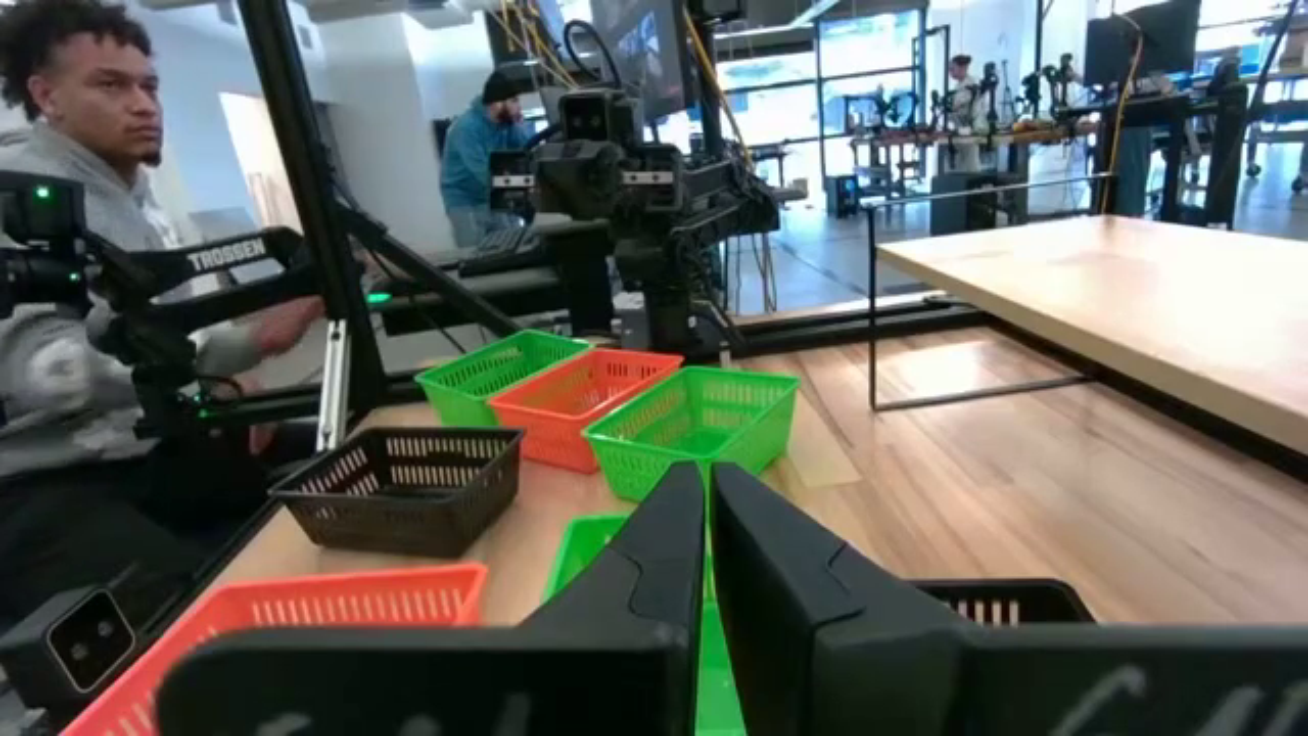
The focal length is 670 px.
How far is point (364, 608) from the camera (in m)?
0.341
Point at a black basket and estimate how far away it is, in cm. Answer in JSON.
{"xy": [397, 469], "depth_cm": 55.7}
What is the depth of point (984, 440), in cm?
51.4
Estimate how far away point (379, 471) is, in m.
0.555
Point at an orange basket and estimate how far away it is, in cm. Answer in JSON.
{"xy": [424, 595], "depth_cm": 33.6}
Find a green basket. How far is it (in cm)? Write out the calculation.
Position in the image: (501, 366)
Edge pixels: (436, 408), (587, 345)
Size in the image = √((587 - 436)² + (408 - 345)²) = 164 px
True size ≈ 16.1 cm
Distance = focal length · true size / size in the image = 670 · 16.1 / 164 = 65.8 cm
